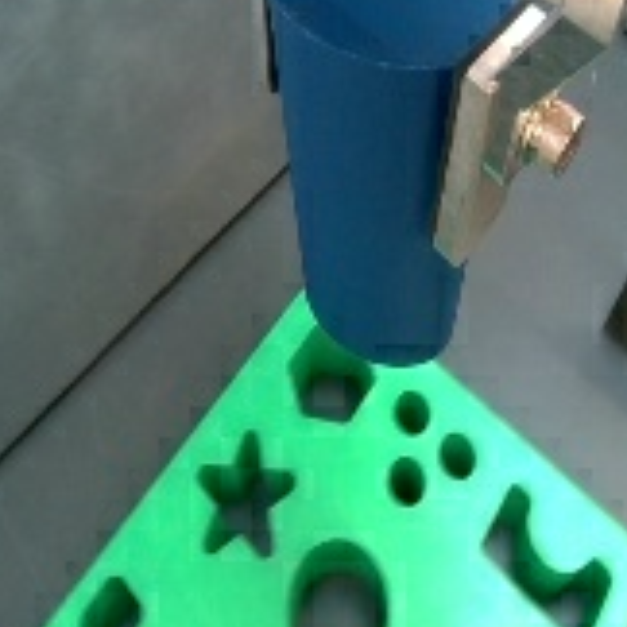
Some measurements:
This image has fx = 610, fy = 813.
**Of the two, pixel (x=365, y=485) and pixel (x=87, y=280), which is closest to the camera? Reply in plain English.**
Pretty sure it's pixel (x=365, y=485).

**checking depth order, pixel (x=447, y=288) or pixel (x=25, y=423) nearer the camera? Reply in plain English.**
It looks like pixel (x=447, y=288) is nearer.

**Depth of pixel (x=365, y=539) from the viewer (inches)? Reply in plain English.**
It's roughly 13.1 in from the lens.

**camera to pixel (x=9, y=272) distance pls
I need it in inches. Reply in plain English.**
15.8 in from the camera.

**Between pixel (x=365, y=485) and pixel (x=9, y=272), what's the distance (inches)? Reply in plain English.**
~10.0 in

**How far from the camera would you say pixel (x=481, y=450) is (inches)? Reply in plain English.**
It's 13.7 in away.

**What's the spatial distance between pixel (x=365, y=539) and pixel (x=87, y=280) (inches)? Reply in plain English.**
9.3 in

